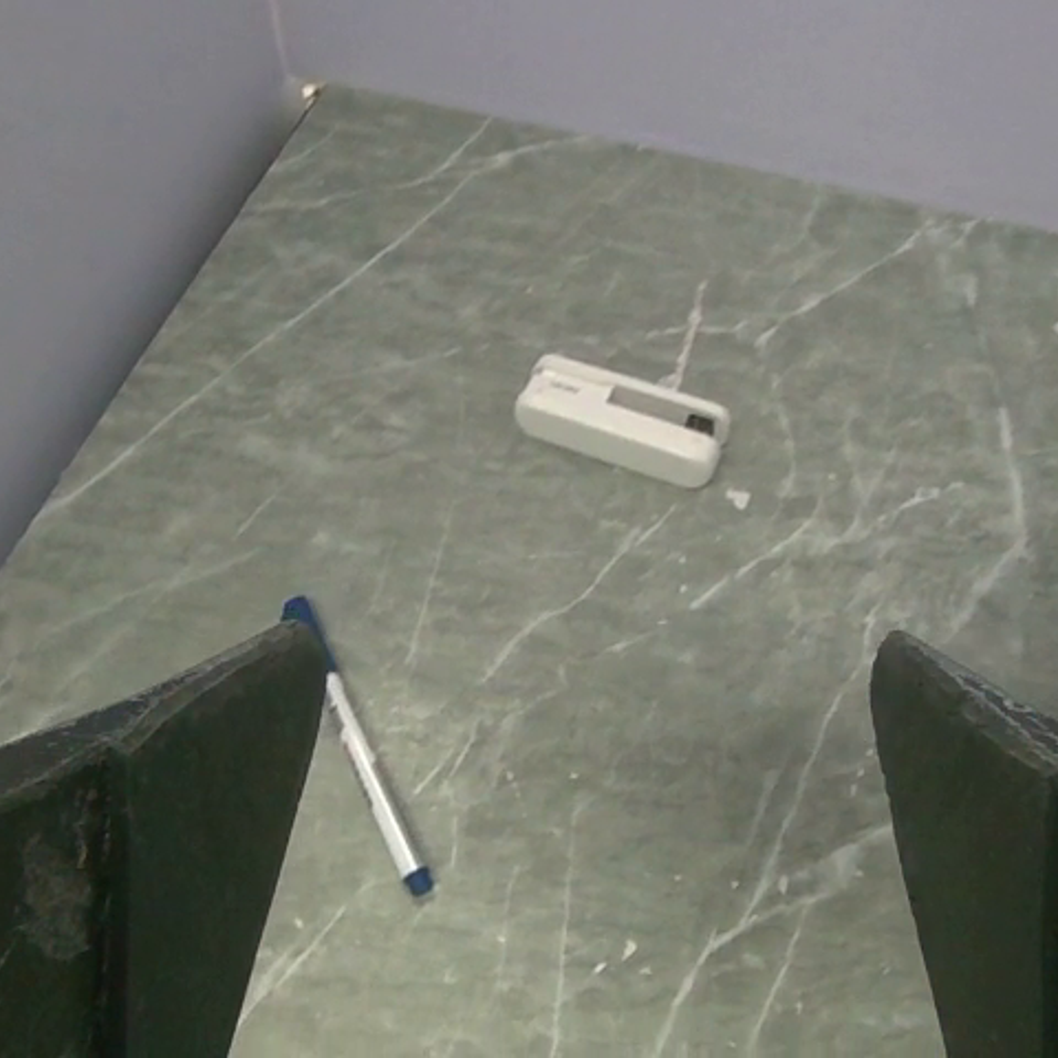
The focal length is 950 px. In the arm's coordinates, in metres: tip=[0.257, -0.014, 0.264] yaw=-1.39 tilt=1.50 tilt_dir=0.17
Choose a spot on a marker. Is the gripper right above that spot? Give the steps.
Marker: pixel (397, 827)
Going straight down, the gripper lands at: (538, 967)
Gap right in the image ≈ -0.059 m
Gap up in the image ≈ 0.048 m
Image right, in the arm's axes = (cos(yaw), sin(yaw)) = (cos(-1.39), sin(-1.39)) = (0.180, -0.984)
Image up, in the arm's axes = (-sin(yaw), cos(yaw)) = (0.984, 0.180)
Move = gap right × image right + gap up × image up = -0.059 × (0.180, -0.984) + 0.048 × (0.984, 0.180) = (0.037, 0.067) m
Target = tip + move = (0.257, -0.014) + (0.037, 0.067) = (0.294, 0.053) m
Length of the move = √(0.037² + 0.067²) = 0.077 m
Lined up (within 0.02 m)? 0.077 ≥ 0.02, so no
